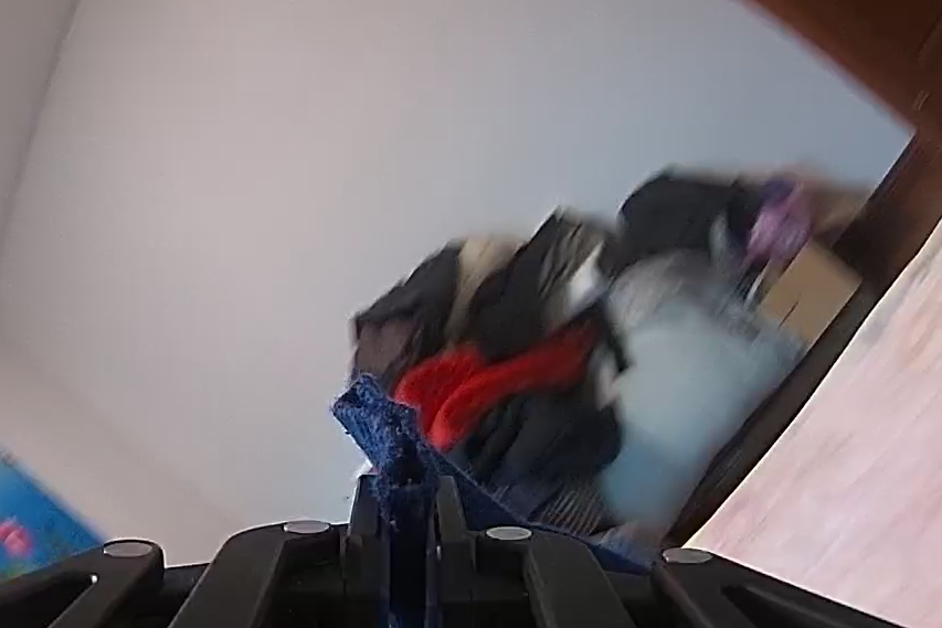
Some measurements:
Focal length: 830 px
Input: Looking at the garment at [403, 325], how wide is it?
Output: About 20 centimeters.
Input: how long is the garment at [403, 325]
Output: I'd guess 36 centimeters.
